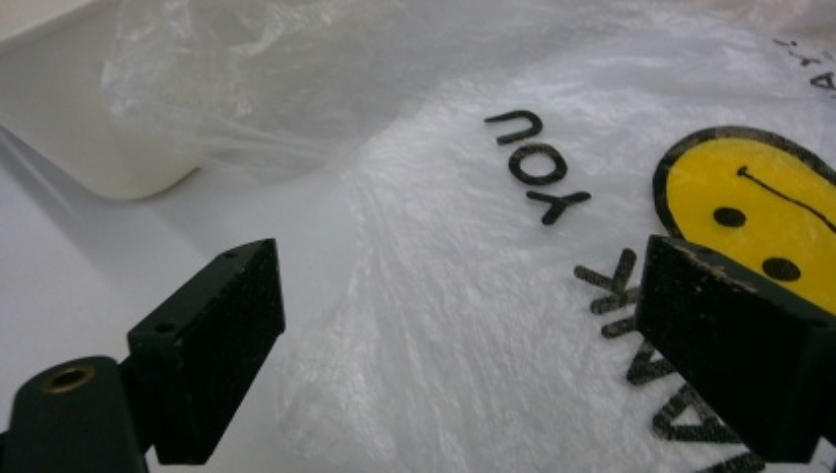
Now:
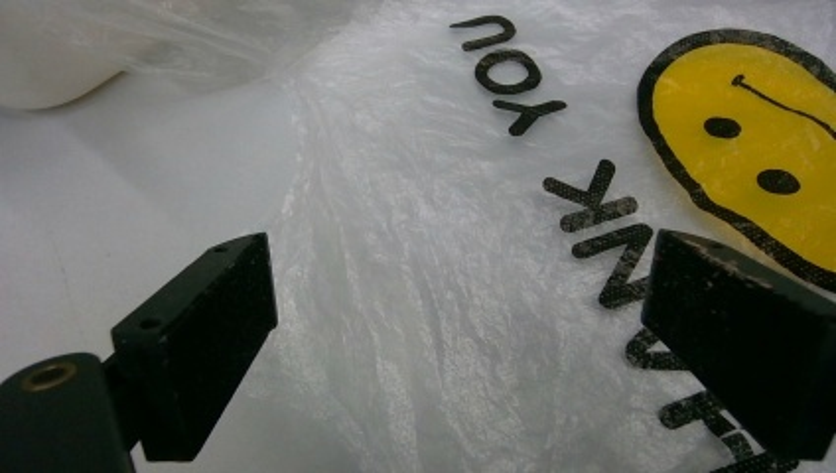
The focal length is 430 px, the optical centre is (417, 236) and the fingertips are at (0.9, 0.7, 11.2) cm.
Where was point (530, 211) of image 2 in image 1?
[563, 296]
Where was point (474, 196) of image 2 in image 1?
[514, 281]
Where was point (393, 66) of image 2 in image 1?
[437, 158]
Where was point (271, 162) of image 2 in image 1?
[335, 248]
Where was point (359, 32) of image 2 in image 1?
[406, 126]
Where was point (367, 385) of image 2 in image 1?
[431, 454]
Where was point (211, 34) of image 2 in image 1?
[276, 135]
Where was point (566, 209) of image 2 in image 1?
[595, 294]
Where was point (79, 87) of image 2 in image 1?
[165, 179]
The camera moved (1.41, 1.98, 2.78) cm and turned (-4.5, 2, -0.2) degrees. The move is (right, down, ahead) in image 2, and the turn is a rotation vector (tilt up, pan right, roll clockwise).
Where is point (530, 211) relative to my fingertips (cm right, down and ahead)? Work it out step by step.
In image 1: (563, 296)
Lens distortion: small
Corrected for the turn = (563, 296) rotated by (4.5, -2, 0.2) degrees = (545, 262)
Shift in y = 262 - 211 = 51 px
Pixels from centre = 262 - 236 = 26 px
Depth = (focal length * move down - pixels from centre * move ahead) / shift = (430 * 1.98 - 26 * 2.78) / 51 = (851.4 - 72.28) / 51 = 779.12 / 51 = 15.3 cm
Right of the camera = (x - centre x) * depth / focal length = (530 - 417) * 15.3 / 430 = 4.0 cm
Down from the camera = (y - centre y) * depth / focal length = (211 - 236) * 15.3 / 430 = -0.9 cm
From the fingertips = (right, down, depth) - fingertips = (4.0, -0.9, 15.3) - (0.9, 0.7, 11.2) = (3.1, -1.6, 4.1) cm
Between the fingers? no
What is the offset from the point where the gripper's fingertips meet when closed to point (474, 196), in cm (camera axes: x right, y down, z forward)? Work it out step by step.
In image 1: (514, 281)
Lens distortion: small
Corrected for the turn = (514, 281) rotated by (4.5, -2, 0.2) degrees = (498, 247)
Shift in y = 247 - 196 = 51 px
Pixels from centre = 247 - 236 = 11 px
Depth = (focal length * move down - pixels from centre * move ahead) / shift = (430 * 1.98 - 11 * 2.78) / 51 = (851.4 - 30.58) / 51 = 820.82 / 51 = 16.1 cm
Right of the camera = (x - centre x) * depth / focal length = (474 - 417) * 16.1 / 430 = 2.1 cm
Down from the camera = (y - centre y) * depth / focal length = (196 - 236) * 16.1 / 430 = -1.5 cm
From the fingertips = (right, down, depth) - fingertips = (2.1, -1.5, 16.1) - (0.9, 0.7, 11.2) = (1.2, -2.2, 4.9) cm
Between the fingers? no
